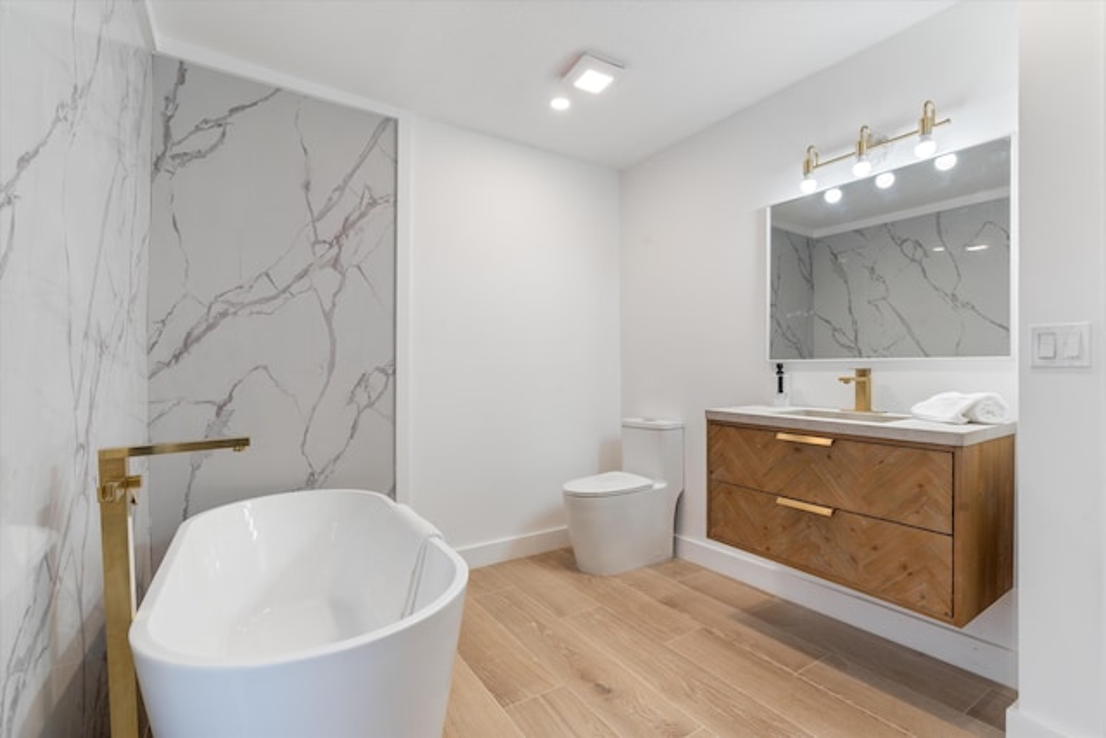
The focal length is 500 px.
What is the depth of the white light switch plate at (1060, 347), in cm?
135.1
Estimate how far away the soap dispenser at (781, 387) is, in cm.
241.4
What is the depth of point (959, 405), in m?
1.642
